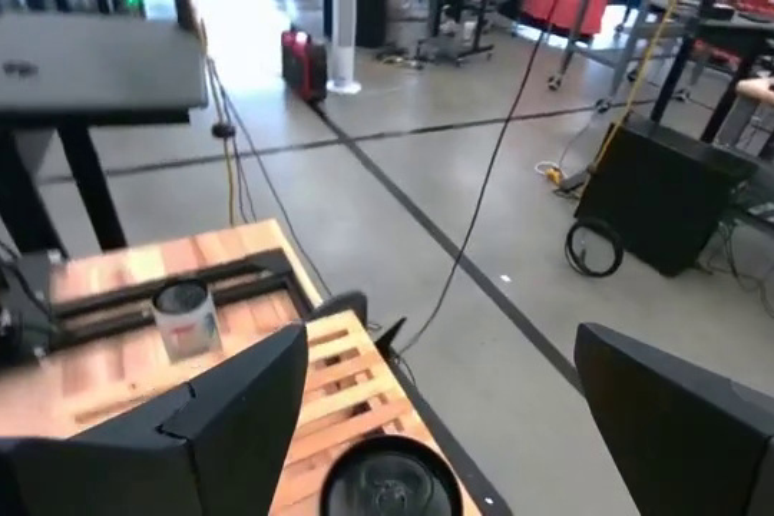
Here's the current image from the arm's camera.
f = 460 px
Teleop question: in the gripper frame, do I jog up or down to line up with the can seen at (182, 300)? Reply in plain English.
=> For pointing at the can seen at (182, 300), the required vertical shift in the gripper's frame is down.
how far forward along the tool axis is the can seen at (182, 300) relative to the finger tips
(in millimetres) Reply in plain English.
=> The axial distance from the jaws to the can seen at (182, 300) is 326 millimetres.
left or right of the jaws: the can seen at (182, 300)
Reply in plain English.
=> The lateral correction needed for the can seen at (182, 300) is to the left.
